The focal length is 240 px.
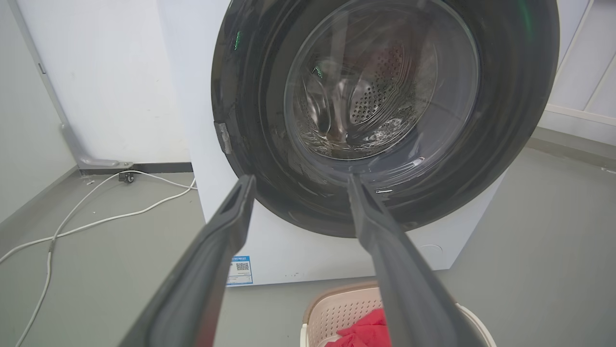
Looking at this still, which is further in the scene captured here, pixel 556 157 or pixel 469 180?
pixel 556 157

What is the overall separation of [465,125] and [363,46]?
21.2 centimetres

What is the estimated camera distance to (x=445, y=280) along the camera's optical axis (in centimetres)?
63.6

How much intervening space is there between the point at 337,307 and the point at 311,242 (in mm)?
137

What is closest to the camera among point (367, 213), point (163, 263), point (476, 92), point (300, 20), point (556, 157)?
point (367, 213)

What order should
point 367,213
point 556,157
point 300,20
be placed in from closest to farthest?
point 367,213, point 300,20, point 556,157

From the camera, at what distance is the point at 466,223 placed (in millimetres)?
542

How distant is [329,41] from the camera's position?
337 mm

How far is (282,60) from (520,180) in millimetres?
1285

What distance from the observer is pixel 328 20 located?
0.985ft

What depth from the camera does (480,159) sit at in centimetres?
39.8

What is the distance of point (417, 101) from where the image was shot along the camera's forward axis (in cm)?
42.2

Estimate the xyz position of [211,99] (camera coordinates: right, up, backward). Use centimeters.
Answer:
(-13.8, 9.6, -33.8)

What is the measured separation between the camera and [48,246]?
0.705 meters

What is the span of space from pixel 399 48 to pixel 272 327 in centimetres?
62.0

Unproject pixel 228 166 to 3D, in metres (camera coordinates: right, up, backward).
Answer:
(-0.132, -0.001, -0.397)

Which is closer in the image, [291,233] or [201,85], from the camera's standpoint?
[201,85]

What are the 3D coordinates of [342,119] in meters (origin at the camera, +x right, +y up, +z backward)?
(0.065, 0.086, -0.432)

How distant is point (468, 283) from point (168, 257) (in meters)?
0.861

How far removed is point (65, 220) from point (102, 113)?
414 mm

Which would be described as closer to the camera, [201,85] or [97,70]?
[201,85]

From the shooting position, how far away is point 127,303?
571 mm

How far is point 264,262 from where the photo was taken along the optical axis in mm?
545
